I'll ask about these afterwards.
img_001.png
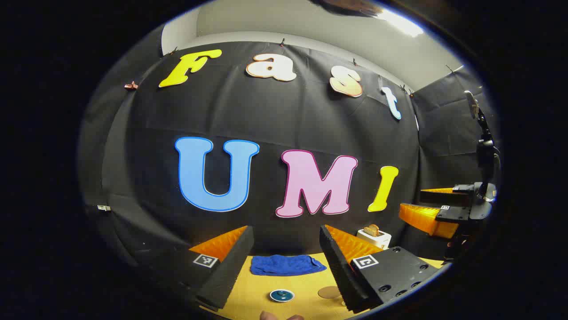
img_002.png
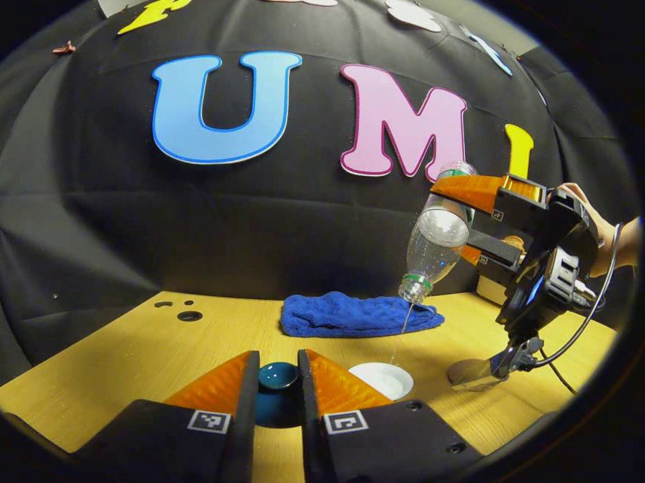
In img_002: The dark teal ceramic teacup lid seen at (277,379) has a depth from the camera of 107 millimeters.
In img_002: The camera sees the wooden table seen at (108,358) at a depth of 202 millimeters.
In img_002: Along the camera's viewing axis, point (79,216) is 346 millimeters out.
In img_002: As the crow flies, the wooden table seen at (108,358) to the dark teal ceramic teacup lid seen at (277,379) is 324 millimeters.
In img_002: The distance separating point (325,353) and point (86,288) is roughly 648 millimeters.
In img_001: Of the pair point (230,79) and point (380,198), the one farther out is point (380,198).
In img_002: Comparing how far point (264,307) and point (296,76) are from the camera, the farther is point (264,307).
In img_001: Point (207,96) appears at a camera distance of 467 millimeters.
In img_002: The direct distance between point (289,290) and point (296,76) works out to 555 millimeters.
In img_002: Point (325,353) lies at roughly 350 millimeters from the camera.
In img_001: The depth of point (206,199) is 447 millimeters.
